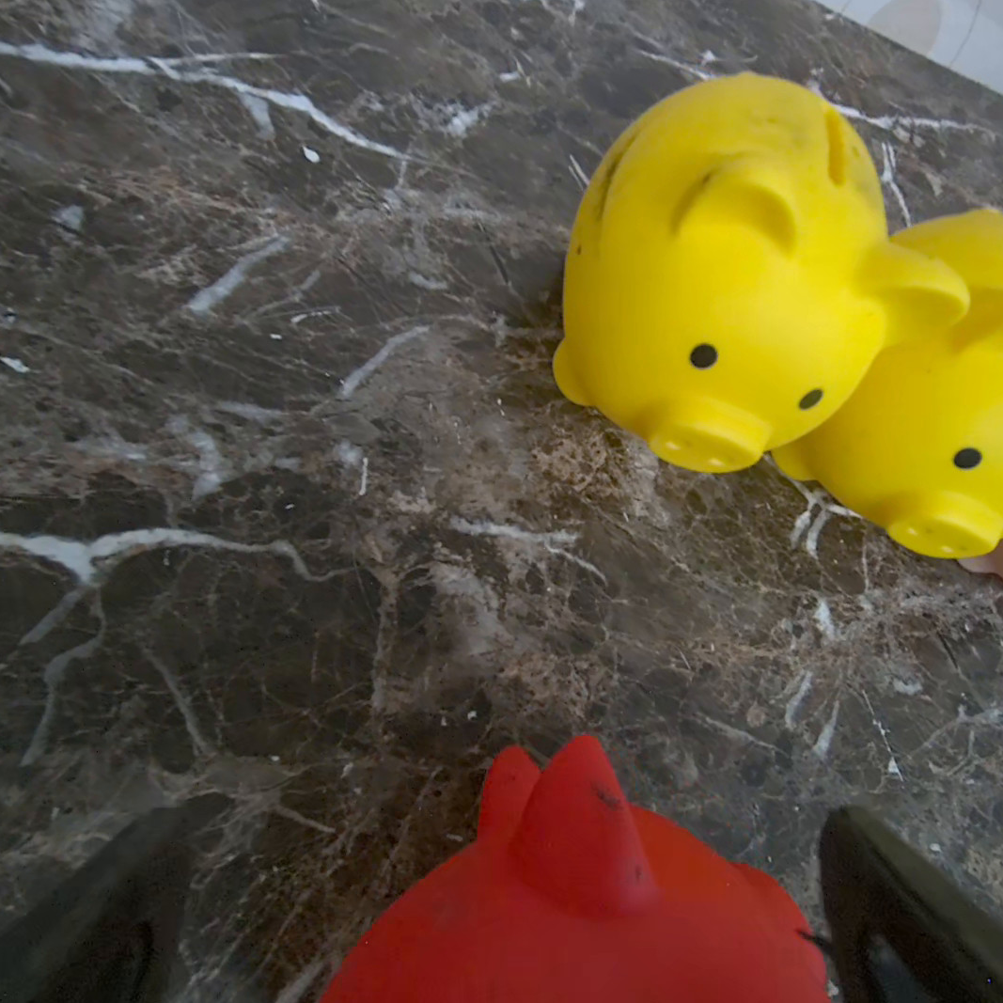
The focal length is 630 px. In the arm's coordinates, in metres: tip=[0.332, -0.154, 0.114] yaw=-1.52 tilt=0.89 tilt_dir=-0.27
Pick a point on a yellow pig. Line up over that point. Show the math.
Yellow pig: at (987, 423)
Going straight down, the gripper lands at: (376, 793)
Gap right in the image ≈ 0.166 m
Gap up in the image ≈ 0.100 m
Image right, in the arm's axes = (cos(yaw), sin(yaw)) = (cos(-1.52), sin(-1.52)) = (0.051, -0.999)
Image up, in the arm's axes = (-sin(yaw), cos(yaw)) = (0.999, 0.051)
Move = gap right × image right + gap up × image up = 0.166 × (0.051, -0.999) + 0.100 × (0.999, 0.051) = (0.108, -0.161) m
New position = tip + move = (0.332, -0.154) + (0.108, -0.161) = (0.440, -0.315) m
Length of the move = √(0.108² + (-0.161)²) = 0.194 m
Already lined up (within 0.02 m)? 0.194 ≥ 0.02, so no
